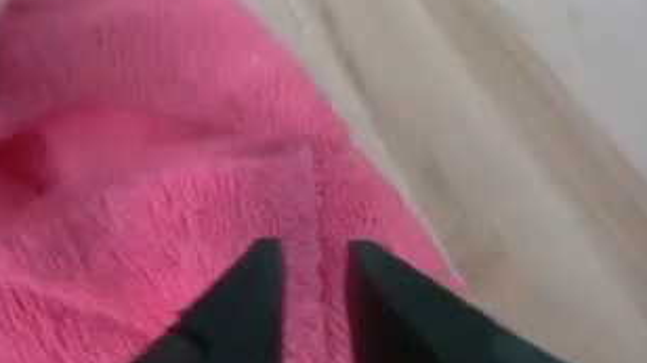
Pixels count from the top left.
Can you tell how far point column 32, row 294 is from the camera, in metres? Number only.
0.169

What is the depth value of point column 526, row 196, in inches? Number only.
8.7

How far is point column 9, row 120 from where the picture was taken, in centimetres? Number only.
18.6

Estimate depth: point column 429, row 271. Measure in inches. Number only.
7.8

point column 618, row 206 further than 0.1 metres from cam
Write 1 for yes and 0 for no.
1

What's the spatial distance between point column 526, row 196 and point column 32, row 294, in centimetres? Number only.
15.0

